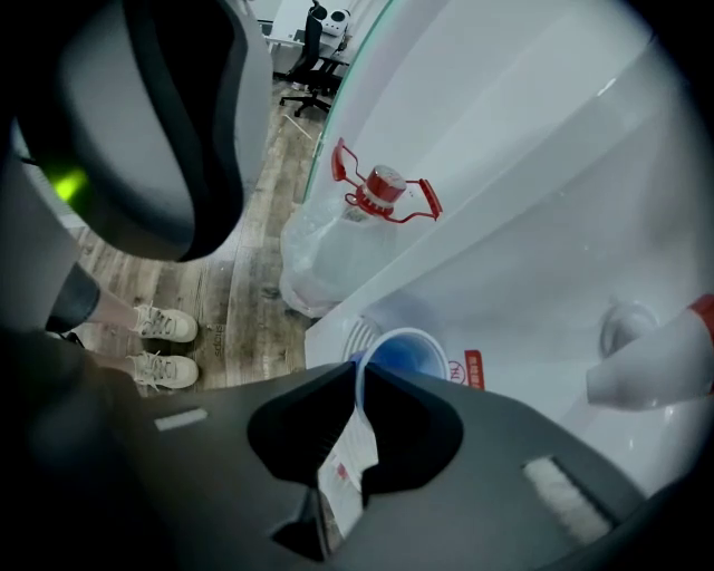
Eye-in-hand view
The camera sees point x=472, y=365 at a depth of 9 cm.
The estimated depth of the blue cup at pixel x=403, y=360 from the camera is 13 cm.
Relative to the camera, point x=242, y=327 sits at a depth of 51 cm.
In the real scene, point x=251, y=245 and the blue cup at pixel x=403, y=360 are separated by 71 cm, point to point.
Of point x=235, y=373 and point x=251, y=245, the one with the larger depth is point x=251, y=245.
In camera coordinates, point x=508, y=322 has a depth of 8 cm.
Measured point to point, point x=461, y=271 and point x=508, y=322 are 4 cm apart.
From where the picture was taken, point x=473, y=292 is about 10 cm away.
